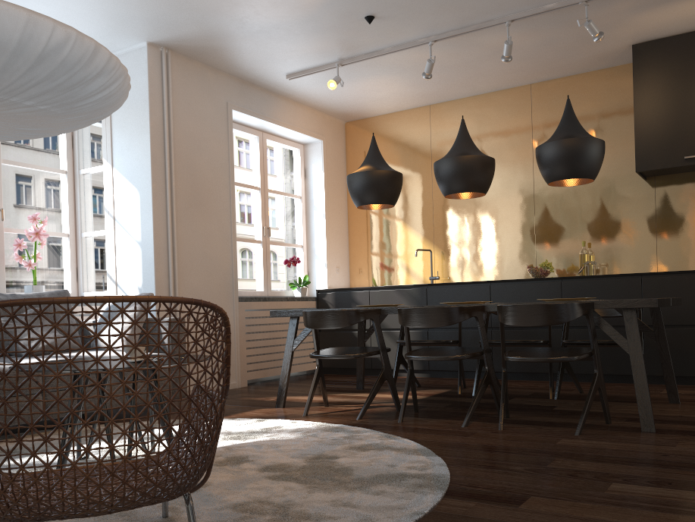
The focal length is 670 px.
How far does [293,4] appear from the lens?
4.79 meters

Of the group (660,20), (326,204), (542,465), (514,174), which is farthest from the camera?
(326,204)

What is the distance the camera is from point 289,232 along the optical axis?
54069 mm

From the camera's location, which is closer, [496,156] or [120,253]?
[120,253]

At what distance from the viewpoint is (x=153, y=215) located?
17.3 ft

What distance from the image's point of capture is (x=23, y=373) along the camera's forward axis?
3.64 meters

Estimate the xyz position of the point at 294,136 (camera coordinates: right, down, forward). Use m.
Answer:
(-0.55, -1.29, 7.10)

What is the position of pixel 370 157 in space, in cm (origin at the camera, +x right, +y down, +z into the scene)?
(16, -74, 491)

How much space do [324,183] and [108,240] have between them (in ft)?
8.37

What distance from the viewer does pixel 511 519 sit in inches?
80.1

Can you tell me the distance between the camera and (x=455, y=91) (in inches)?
267

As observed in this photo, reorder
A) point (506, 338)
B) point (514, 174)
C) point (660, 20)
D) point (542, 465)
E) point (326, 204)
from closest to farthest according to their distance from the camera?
point (542, 465) < point (660, 20) < point (506, 338) < point (514, 174) < point (326, 204)

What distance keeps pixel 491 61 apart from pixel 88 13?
10.8ft

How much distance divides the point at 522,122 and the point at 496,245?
1.21 m

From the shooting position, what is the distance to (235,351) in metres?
5.92

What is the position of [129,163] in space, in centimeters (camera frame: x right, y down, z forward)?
(-173, -77, 542)

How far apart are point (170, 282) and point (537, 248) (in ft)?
11.3

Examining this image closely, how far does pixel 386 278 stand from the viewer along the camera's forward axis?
24.2 ft

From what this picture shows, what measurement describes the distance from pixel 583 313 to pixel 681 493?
129 cm

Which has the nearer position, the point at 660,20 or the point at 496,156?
the point at 660,20

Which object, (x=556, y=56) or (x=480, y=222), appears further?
(x=480, y=222)

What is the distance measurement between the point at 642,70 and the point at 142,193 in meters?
4.17

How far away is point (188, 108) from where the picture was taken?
18.6ft
